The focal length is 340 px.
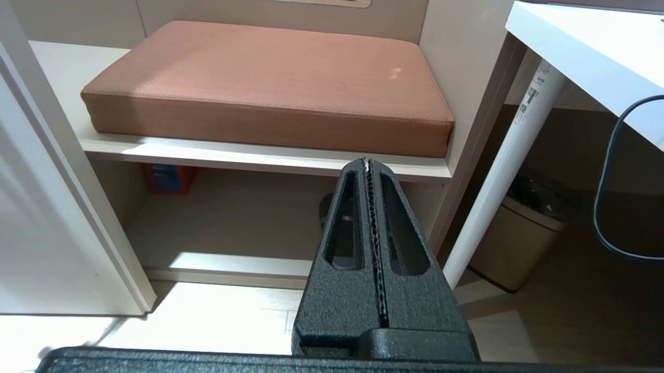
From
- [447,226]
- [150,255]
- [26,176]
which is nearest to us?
[26,176]

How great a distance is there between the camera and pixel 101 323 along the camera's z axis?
78.7cm

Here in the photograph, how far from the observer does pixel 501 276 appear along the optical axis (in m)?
0.906

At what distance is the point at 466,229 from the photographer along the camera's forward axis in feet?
2.021

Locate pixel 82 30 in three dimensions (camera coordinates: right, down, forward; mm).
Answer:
(-702, -449, 922)

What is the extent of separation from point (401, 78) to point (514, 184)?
384 mm

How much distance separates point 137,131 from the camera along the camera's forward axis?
635 mm

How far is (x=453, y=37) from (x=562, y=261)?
77.9 cm

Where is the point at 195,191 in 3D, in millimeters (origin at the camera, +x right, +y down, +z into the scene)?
(-422, 3, 1025)

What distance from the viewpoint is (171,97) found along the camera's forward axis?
591mm

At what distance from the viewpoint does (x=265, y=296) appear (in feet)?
2.847

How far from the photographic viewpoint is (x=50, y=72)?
798 millimetres

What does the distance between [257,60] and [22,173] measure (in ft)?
1.503

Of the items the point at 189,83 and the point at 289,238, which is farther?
the point at 289,238

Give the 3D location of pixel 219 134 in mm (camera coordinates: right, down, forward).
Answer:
(-215, -107, 633)

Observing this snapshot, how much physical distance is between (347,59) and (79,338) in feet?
2.911

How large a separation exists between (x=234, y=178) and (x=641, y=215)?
1.450m

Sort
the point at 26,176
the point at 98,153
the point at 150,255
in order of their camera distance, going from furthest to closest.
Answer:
the point at 150,255 → the point at 98,153 → the point at 26,176

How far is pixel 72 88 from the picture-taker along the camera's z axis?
29.55 inches

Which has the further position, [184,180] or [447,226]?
[184,180]

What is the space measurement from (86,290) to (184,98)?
48.7 cm

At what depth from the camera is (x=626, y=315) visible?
2.945 feet
